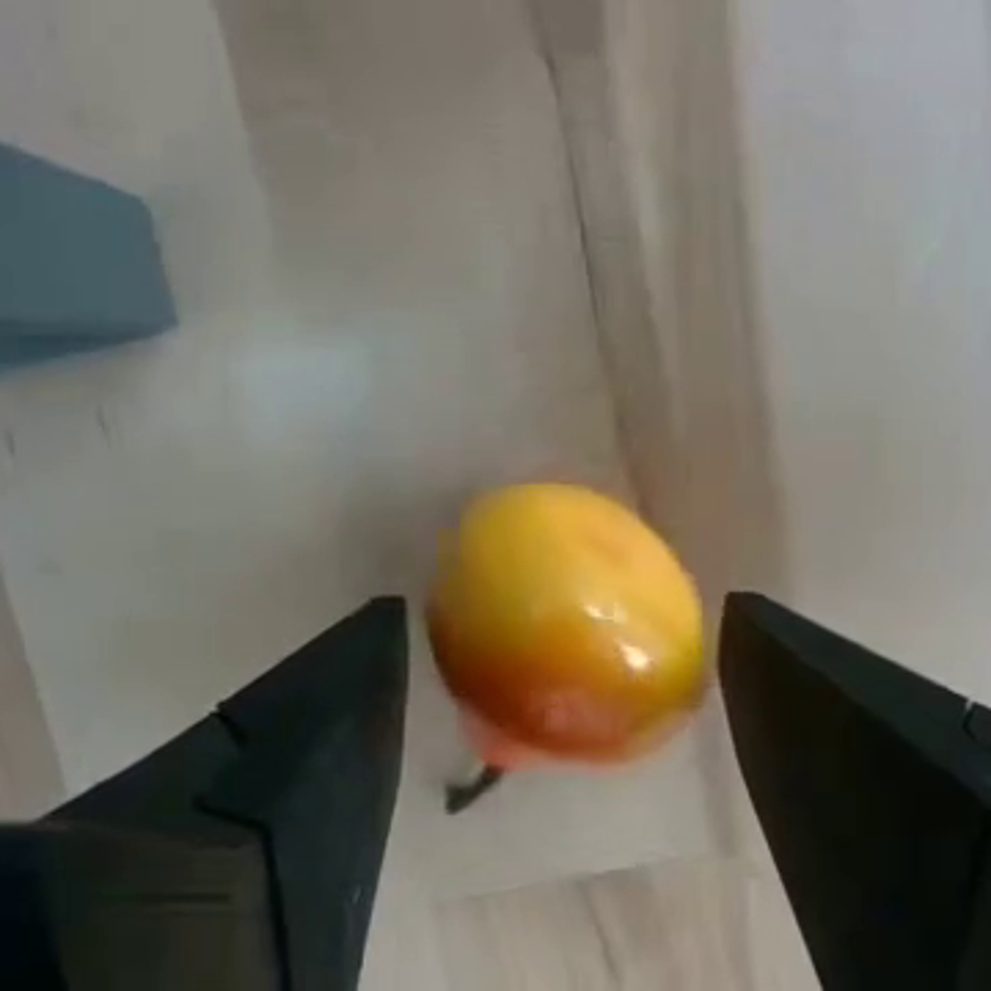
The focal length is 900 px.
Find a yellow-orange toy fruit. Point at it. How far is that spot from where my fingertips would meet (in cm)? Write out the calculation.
Where the fingertips would meet: pixel (586, 642), depth: about 10.9 cm
Yellow-orange toy fruit: pixel (568, 620), depth: about 9.2 cm
Forward = object depth - fingertip depth = 9.2 - 10.9 = -1.7 cm
Right of the fingertips: about -0.3 cm
Down from the fingertips: about -0.5 cm
Distance = sqrt(forward^2 + right^2 + down^2) = sqrt((-1.7)^2 + (-0.3)^2 + (-0.5)^2) = 1.8 cm
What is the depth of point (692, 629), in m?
0.099
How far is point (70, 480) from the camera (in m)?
0.114
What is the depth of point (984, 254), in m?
0.110
